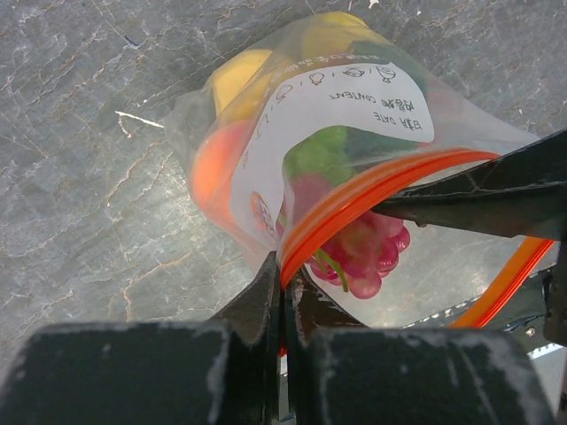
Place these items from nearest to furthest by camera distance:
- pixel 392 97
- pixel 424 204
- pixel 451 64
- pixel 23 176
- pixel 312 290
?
1. pixel 312 290
2. pixel 424 204
3. pixel 392 97
4. pixel 23 176
5. pixel 451 64

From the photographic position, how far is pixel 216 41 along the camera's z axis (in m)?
0.30

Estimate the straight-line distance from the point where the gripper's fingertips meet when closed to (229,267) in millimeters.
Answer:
224

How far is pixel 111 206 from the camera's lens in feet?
1.07

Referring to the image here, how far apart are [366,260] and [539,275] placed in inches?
15.20

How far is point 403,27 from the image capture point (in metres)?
0.33

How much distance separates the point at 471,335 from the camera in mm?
33

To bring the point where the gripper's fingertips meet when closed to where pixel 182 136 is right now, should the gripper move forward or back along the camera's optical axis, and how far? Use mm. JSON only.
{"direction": "forward", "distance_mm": 171}

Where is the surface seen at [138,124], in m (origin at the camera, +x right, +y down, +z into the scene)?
(-0.136, -0.079, 0.312)

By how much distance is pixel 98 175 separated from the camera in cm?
31.8

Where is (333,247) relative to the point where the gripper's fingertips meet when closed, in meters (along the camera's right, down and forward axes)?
(0.023, -0.003, 0.008)

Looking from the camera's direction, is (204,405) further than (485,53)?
No

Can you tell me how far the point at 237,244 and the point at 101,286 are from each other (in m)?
0.14

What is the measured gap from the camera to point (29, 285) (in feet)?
1.10

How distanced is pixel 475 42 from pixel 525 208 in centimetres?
31.2

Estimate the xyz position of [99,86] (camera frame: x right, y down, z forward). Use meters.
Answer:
(-0.165, -0.110, 0.299)

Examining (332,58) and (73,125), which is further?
(73,125)

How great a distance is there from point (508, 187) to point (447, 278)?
1.129 feet

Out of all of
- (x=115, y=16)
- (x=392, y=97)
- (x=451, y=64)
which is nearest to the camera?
(x=392, y=97)

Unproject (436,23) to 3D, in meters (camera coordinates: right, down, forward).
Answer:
(0.142, -0.181, 0.329)

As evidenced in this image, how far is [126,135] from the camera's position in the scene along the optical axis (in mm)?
313

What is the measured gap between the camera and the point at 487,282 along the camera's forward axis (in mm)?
419

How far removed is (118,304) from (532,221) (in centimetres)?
36.3

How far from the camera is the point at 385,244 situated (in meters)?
0.18

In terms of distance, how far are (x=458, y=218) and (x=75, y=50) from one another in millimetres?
323

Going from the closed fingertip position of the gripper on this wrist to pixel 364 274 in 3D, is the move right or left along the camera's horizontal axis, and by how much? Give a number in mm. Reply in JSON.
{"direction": "right", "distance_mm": 39}

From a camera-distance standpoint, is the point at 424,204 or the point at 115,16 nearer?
the point at 424,204
